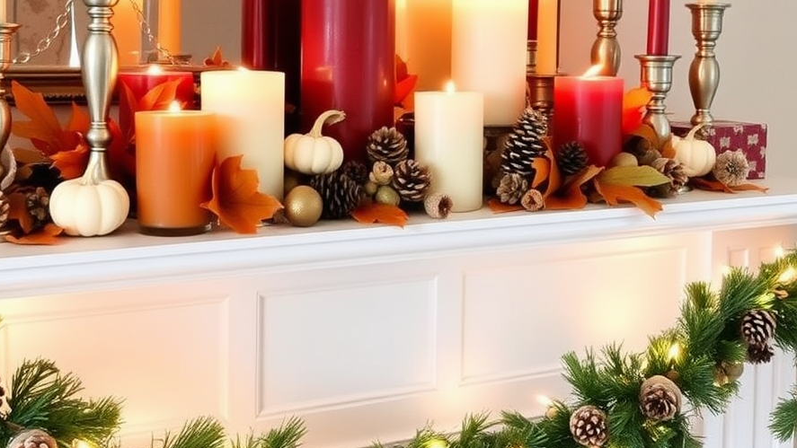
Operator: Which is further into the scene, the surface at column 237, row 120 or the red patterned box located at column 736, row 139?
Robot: the red patterned box located at column 736, row 139
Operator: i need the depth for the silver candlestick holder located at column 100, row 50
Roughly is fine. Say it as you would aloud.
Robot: one hundred fifty centimetres
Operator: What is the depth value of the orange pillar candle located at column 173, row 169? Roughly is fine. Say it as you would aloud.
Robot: one hundred fifty-one centimetres
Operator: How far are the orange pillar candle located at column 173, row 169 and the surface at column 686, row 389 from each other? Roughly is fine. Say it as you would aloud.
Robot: fifty-nine centimetres
